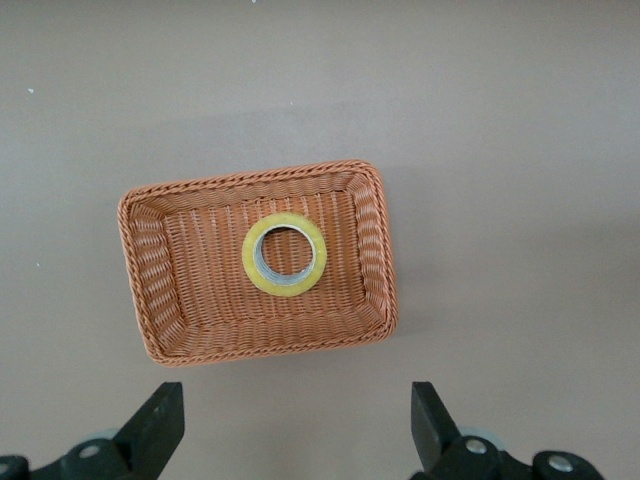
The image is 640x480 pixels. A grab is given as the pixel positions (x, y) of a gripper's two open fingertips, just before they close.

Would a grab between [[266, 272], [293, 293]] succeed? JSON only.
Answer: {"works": false, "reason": "finger_hits_object"}

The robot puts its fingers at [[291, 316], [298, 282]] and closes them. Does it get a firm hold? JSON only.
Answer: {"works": false, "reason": "finger_hits_object"}

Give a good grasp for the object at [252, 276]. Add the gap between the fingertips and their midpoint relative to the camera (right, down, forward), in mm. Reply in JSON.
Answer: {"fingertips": [[301, 260], [327, 274]], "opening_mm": 42, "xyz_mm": [-12, 32, 545]}

